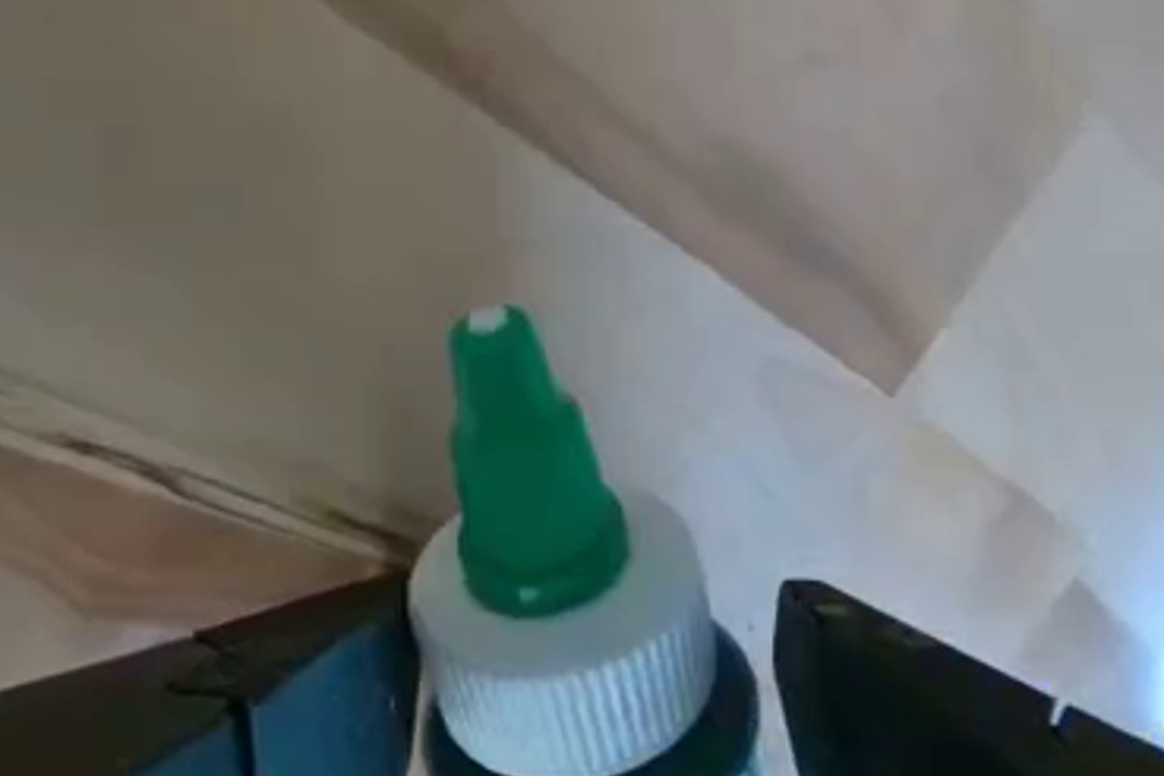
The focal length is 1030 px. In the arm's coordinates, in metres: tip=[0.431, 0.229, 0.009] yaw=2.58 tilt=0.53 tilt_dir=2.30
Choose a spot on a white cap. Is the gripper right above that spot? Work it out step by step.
White cap: pixel (575, 689)
Spot straight below the gripper: (615, 617)
Error right in the image ≈ -0.016 m
Error up in the image ≈ 0.011 m, ignoring height (the point only appears below the landing spot because of the viewpoint)
Image right, in the arm's axes = (cos(yaw), sin(yaw)) = (cos(2.58), sin(2.58)) = (-0.846, 0.533)
Image up, in the arm's axes = (-sin(yaw), cos(yaw)) = (-0.533, -0.846)
Move = error right × image right + error up × image up = -0.016 × (-0.846, 0.533) + 0.011 × (-0.533, -0.846) = (0.008, -0.018) m
Goal = tip + move = (0.431, 0.229) + (0.008, -0.018) = (0.439, 0.211) m
Length of the move = √(0.008² + (-0.018)²) = 0.01970 m
Lined up (within 0.02 m)? 0.01970 < 0.02, so yes
